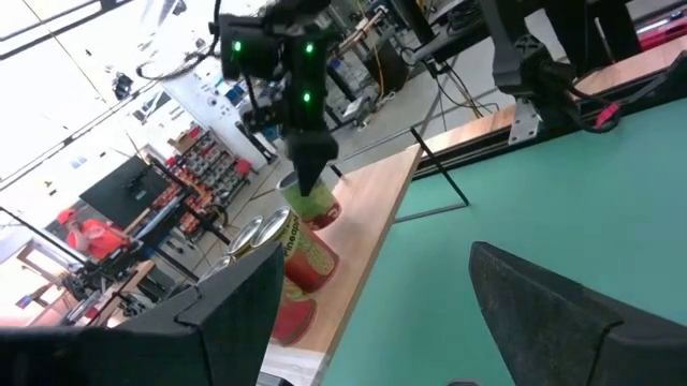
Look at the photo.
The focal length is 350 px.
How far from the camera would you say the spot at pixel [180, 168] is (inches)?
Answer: roughly 197 in
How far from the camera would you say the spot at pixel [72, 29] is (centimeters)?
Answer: roughly 414 cm
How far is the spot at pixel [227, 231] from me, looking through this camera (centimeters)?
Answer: roughly 371 cm
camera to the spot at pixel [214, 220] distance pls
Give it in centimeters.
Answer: roughly 347 cm
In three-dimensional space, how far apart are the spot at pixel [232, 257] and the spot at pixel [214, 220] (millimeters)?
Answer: roughly 3229 mm
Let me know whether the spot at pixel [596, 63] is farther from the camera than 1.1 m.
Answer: no
